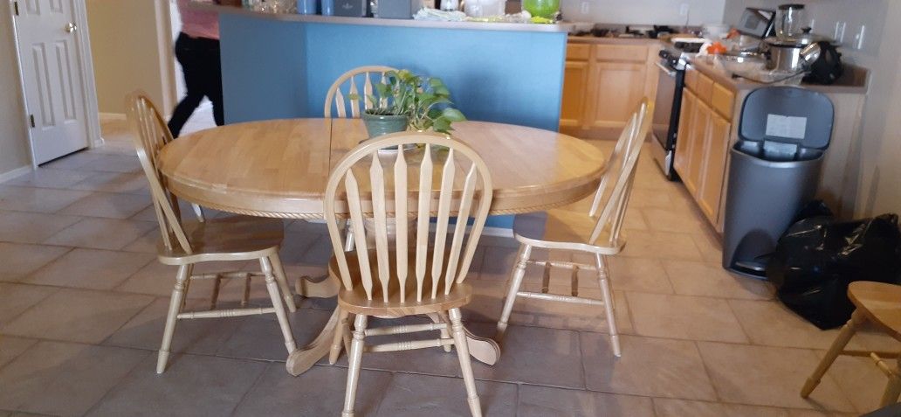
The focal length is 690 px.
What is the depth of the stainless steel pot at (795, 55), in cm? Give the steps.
Endpoints: (764, 50), (821, 51)
Real size ≈ 25.8 cm
Size in pixels = sqrt((821 - 764)^2 + (51 - 50)^2) = 57 px
Depth = focal length * real size / size in pixels = 690 * 25.8 / 57 = 312.3 cm
